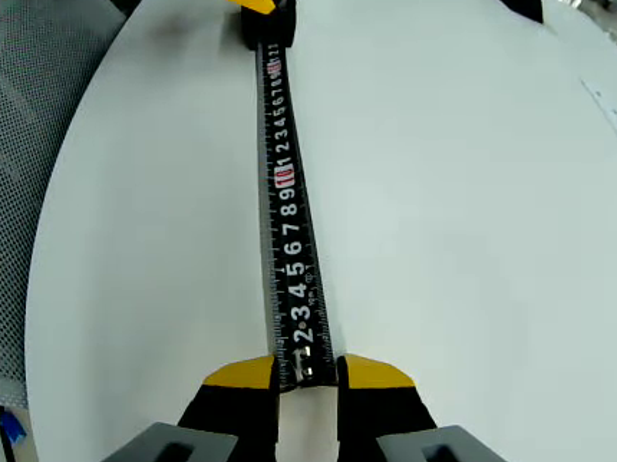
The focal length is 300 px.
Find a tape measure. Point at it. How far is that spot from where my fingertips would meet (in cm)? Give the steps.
Where the fingertips would meet: at (318, 344), depth ≈ 12.5 cm
Tape measure: at (303, 353), depth ≈ 10.9 cm
Ahead = object depth − fingertip depth = 10.9 − 12.5 = -1.6 cm
Right of the fingertips ≈ -0.7 cm
Down from the fingertips ≈ -0.4 cm
Total distance = √(ahead² + right² + down²) = √((-1.6)² + (-0.7)² + (-0.4)²) = 1.8 cm
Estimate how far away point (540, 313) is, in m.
0.133
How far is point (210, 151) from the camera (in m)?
0.177
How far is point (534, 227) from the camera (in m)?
0.157
